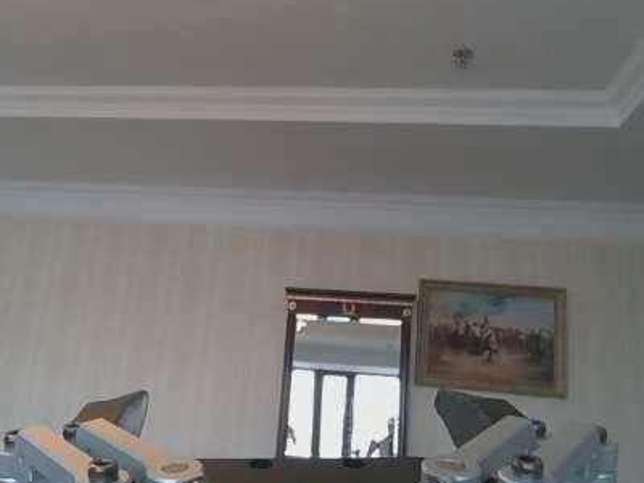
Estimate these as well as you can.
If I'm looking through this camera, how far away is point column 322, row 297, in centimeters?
355.5
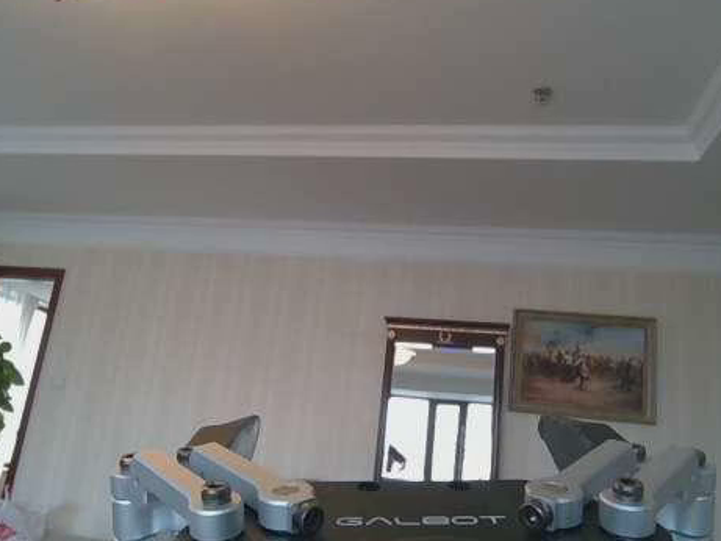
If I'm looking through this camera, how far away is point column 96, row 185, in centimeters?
368.1
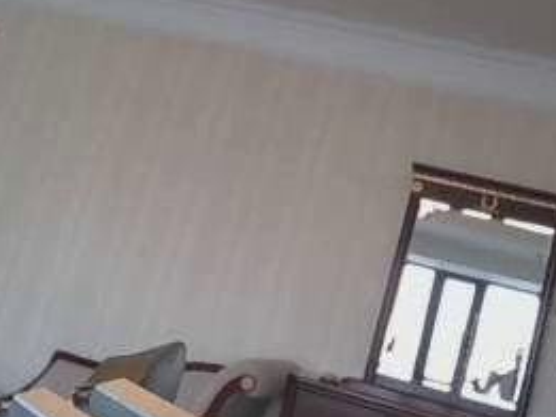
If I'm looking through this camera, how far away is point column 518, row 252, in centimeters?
351.4
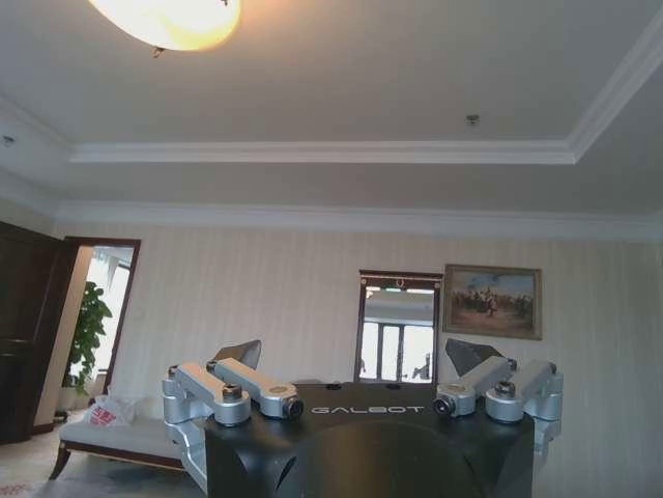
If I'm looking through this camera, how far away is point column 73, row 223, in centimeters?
423.9
